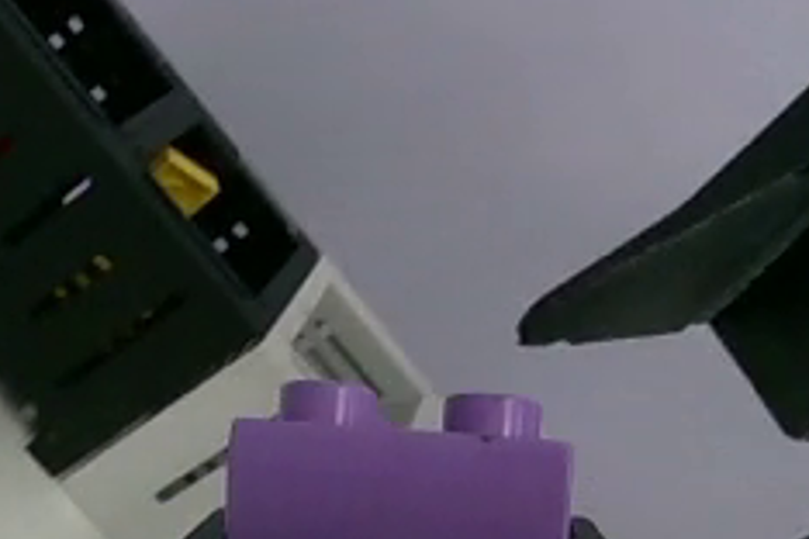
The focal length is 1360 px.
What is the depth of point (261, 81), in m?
0.79
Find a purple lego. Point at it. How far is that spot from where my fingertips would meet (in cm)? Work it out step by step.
Where the fingertips would meet: at (401, 535), depth ≈ 14.9 cm
Purple lego: at (399, 509), depth ≈ 12.3 cm
Ahead = object depth − fingertip depth = 12.3 − 14.9 = -2.6 cm
Right of the fingertips ≈ 0.1 cm
Down from the fingertips ≈ -0.5 cm
Straight-line distance = √(ahead² + right² + down²) = √((-2.6)² + 0.1² + (-0.5)²) = 2.6 cm
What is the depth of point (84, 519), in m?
0.62
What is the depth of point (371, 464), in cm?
12.4
